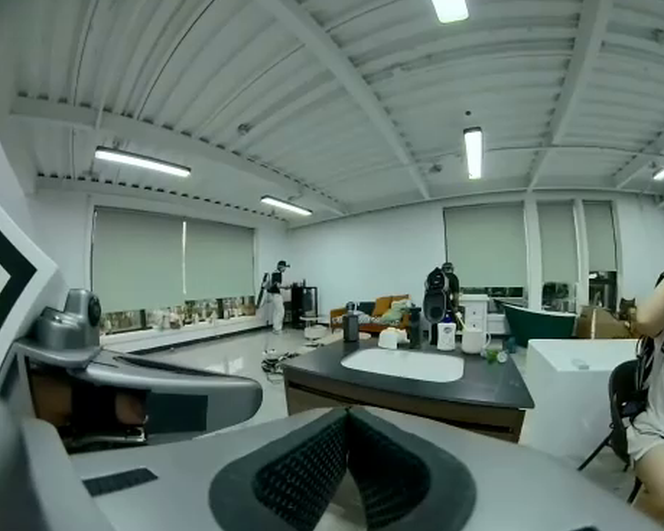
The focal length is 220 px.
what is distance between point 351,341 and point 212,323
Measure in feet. approximately 13.7ft
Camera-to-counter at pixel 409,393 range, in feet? approximately 1.6ft
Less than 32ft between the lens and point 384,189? yes
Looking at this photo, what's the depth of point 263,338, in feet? approximately 13.4ft
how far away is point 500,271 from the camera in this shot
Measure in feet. approximately 11.2ft
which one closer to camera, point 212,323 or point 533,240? point 533,240
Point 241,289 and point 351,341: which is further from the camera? point 241,289
